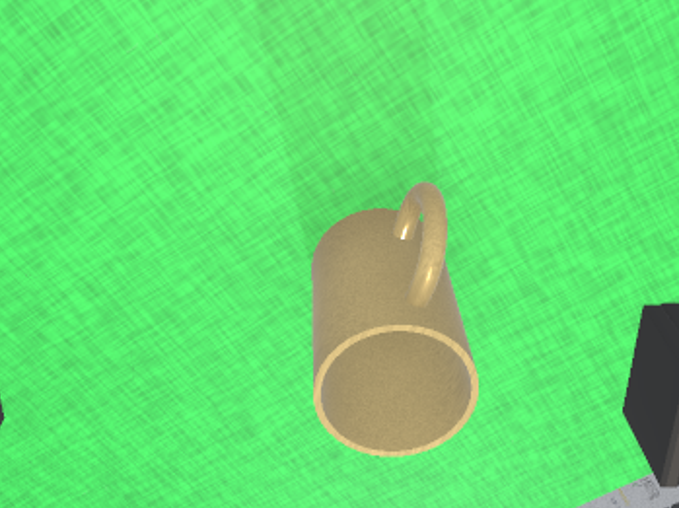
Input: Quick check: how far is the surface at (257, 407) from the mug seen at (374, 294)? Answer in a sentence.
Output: The mug seen at (374, 294) lies at a distance from the surface at (257, 407) of about 15.5 centimeters.
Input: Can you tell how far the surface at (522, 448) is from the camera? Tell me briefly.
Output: The surface at (522, 448) sits 50.7 centimeters from the camera.
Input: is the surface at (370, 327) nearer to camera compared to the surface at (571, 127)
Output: Yes.
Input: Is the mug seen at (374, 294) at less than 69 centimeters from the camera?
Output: Yes.
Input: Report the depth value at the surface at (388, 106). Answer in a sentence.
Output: The range from the camera to the surface at (388, 106) is 40.3 centimeters.
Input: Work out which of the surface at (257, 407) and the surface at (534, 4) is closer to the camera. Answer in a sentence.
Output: Comparing the surface at (257, 407) with the surface at (534, 4), the nearer to the camera is the surface at (534, 4).
